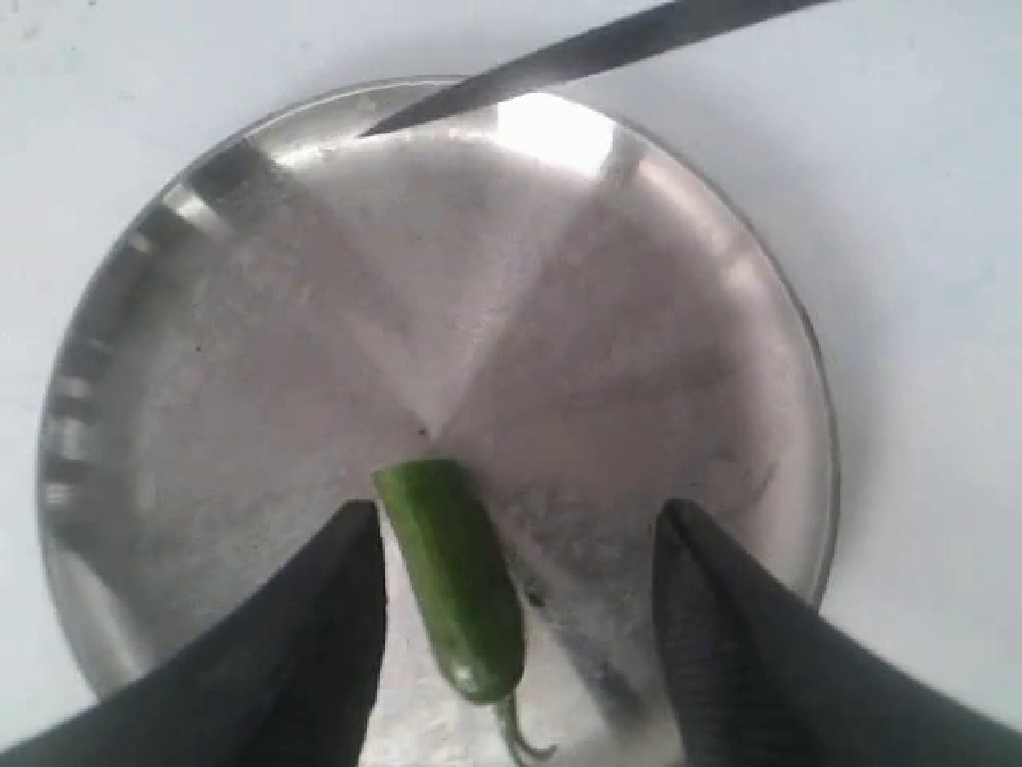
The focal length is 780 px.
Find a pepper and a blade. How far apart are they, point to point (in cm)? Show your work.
Pepper: pixel (455, 577), depth ≈ 23.4 cm
Blade: pixel (591, 55), depth ≈ 29.6 cm
Offset across the image ≈ 18.4 cm
Depth offset = 29.6 - 23.4 = 6.2 cm
Straight-line distance = √(offset across the image² + depth offset²) = √(18.4² + 6.2²) = 19.4 cm
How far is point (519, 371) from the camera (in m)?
0.269
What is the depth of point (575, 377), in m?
0.266
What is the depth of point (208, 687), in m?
0.071
